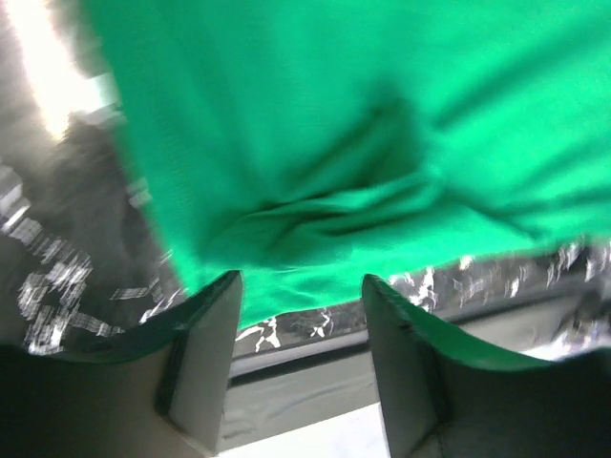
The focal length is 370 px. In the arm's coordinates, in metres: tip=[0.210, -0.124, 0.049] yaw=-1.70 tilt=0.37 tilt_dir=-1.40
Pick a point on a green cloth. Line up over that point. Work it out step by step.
Green cloth: pixel (321, 143)
Where the gripper would land: (293, 261)
Gap right in the image ≈ 0.020 m
Gap up in the image ≈ 0.041 m
Image right, in the arm's axes = (cos(yaw), sin(yaw)) = (cos(-1.70), sin(-1.70)) = (-0.129, -0.992)
Image up, in the arm's axes = (-sin(yaw), cos(yaw)) = (0.992, -0.129)
Move = gap right × image right + gap up × image up = 0.020 × (-0.129, -0.992) + 0.041 × (0.992, -0.129) = (0.038, -0.025) m
Goal = tip + move = (0.210, -0.124) + (0.038, -0.025) = (0.248, -0.149) m
Length of the move = √(0.038² + (-0.025)²) = 0.045 m
Lined up before moving (within 0.02 m)? 0.045 ≥ 0.02, so no
